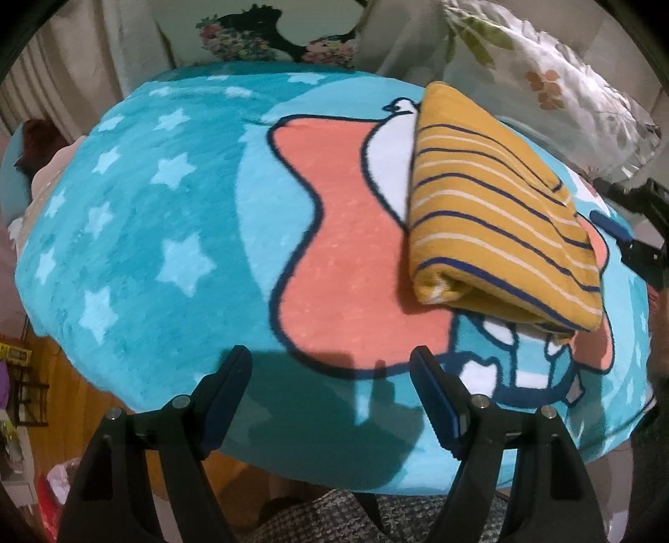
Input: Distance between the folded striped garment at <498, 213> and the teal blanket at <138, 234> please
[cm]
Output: approximately 30.6 cm
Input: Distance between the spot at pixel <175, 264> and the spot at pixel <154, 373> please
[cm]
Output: approximately 9.0 cm
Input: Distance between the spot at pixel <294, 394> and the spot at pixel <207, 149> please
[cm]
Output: approximately 25.5 cm
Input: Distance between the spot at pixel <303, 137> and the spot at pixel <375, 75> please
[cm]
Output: approximately 21.9 cm
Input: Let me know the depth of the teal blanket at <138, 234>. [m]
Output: approximately 0.191 m
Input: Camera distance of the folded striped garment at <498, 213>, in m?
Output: approximately 0.154 m
